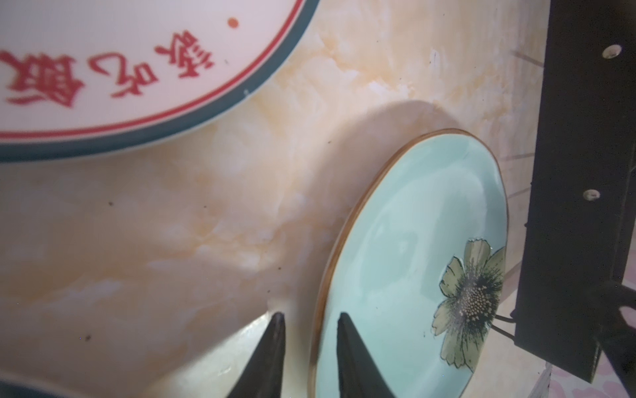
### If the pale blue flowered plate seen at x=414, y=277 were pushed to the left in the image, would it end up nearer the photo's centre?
Yes.

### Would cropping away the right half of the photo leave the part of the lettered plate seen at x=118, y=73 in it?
Yes.

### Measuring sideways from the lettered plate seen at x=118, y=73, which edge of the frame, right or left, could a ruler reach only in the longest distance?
Right.

